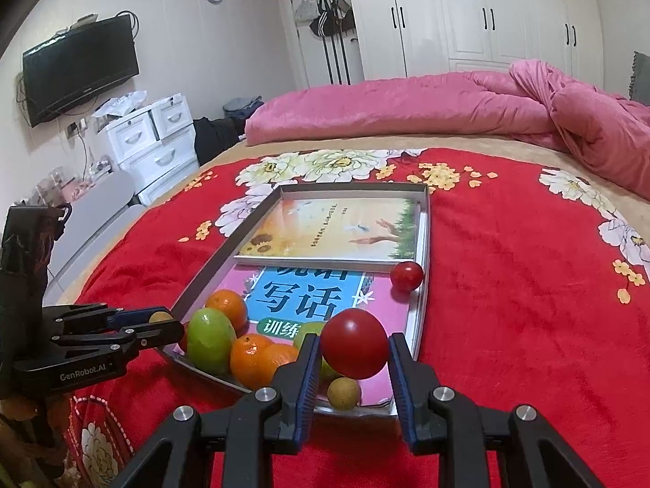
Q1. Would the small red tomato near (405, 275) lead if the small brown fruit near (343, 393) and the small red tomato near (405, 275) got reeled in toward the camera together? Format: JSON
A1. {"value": "no"}

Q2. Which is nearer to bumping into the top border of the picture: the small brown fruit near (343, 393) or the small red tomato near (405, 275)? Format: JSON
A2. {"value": "the small red tomato"}

